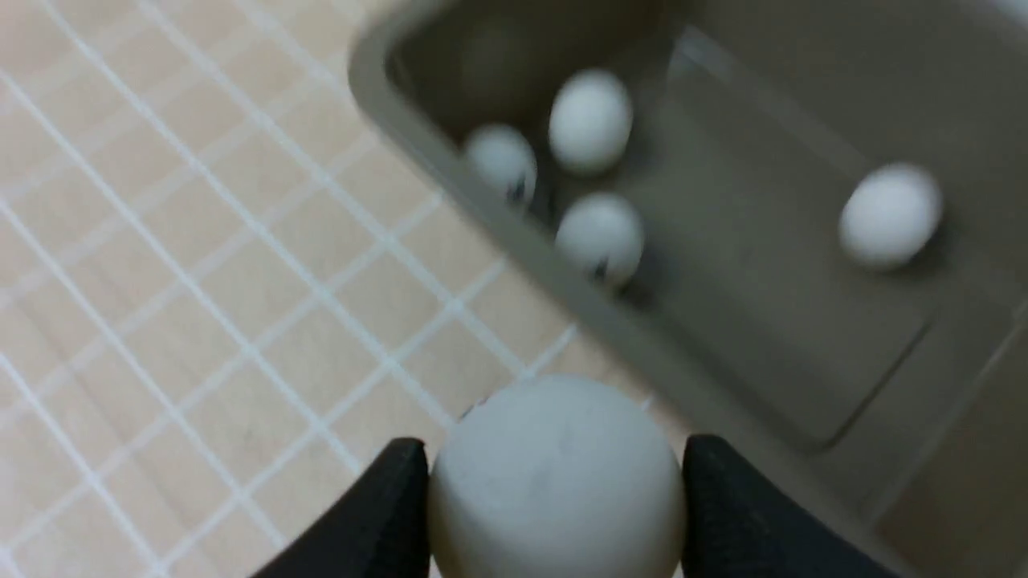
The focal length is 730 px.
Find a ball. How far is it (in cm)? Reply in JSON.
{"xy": [590, 115], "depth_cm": 34.0}
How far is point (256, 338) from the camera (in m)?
0.33
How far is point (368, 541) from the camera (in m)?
0.09
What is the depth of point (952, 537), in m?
0.26
